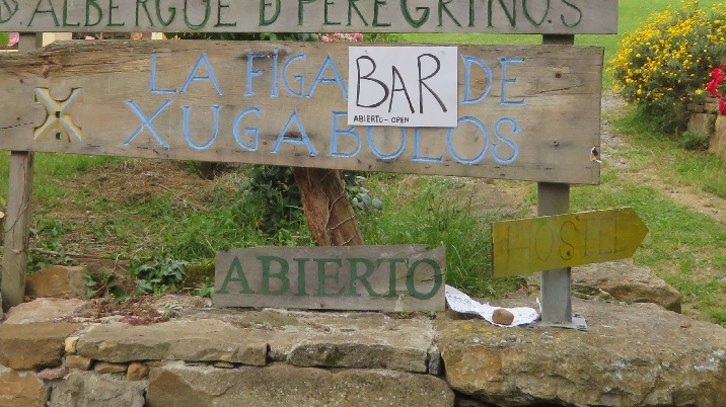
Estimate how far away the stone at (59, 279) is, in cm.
334.2
